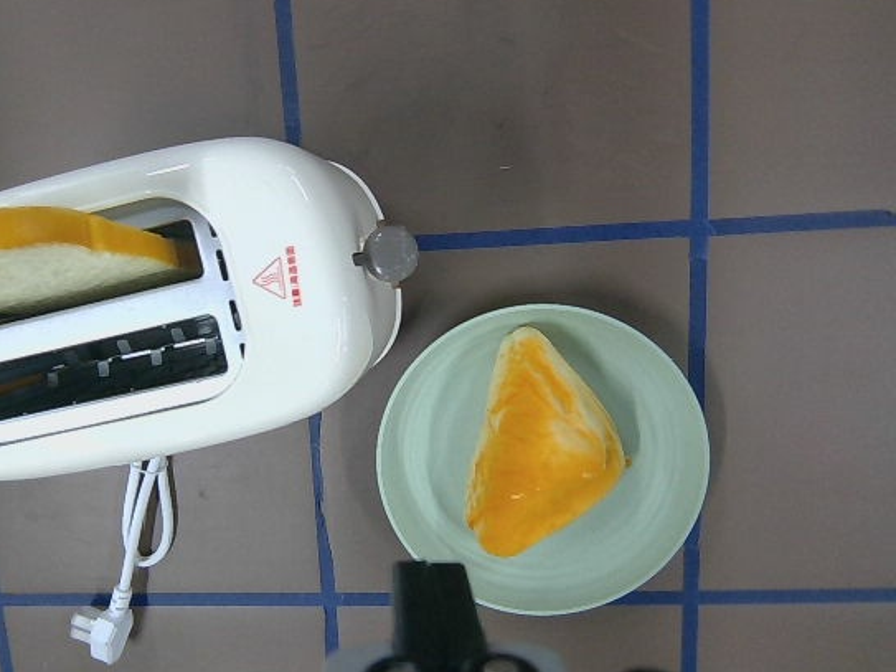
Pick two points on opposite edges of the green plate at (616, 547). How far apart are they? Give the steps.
Actual size ≈ 20.0 cm
Opposite edges: (412, 365), (677, 550)
Apparent size = √((677 − 412)² + (550 − 365)²) = 323 px
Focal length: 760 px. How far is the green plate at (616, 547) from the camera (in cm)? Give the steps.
Distance from the camera = focal length × actual size ÷ apparent size = 760 × 20.0 ÷ 323 = 47.1 cm
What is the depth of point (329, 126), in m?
0.47
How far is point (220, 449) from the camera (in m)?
0.51
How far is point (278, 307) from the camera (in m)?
0.32
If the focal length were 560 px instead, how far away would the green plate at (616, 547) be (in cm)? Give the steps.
Distance from the camera = focal length × actual size ÷ apparent size = 560 × 20.0 ÷ 323 = 34.7 cm
